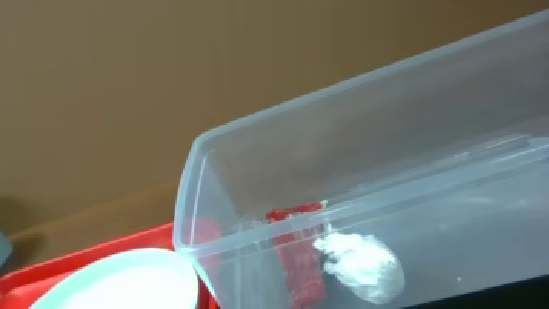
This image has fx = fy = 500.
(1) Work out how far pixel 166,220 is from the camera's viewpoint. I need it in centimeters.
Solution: 55.0 centimeters
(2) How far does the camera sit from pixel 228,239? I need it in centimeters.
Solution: 28.1 centimeters
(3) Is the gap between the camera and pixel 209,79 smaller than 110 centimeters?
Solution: Yes
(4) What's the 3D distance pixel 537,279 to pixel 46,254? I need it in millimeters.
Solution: 508 millimeters
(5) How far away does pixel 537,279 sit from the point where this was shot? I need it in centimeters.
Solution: 27.6 centimeters
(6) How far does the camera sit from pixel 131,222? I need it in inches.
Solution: 22.7 inches
